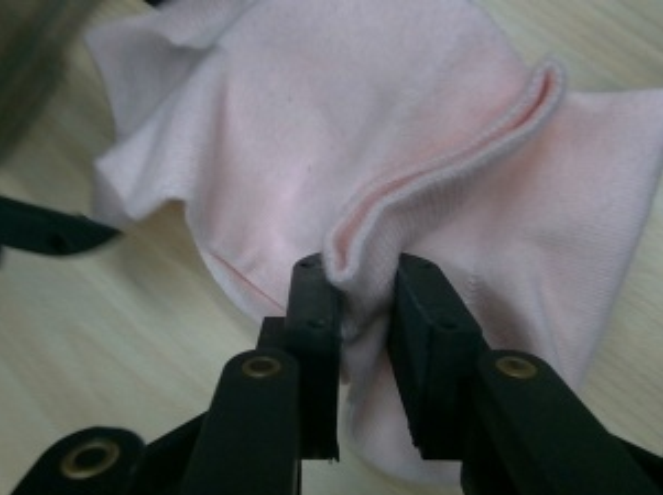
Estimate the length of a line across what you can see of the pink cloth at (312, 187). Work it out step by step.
Actual span ~ 12.6 cm
Opposite edges: (111, 101), (607, 314)
Span in pixels = sqrt((607 - 111)**2 + (314 - 101)**2) = 540 px
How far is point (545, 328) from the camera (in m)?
0.09
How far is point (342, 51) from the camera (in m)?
0.10
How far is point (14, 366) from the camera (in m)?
0.14
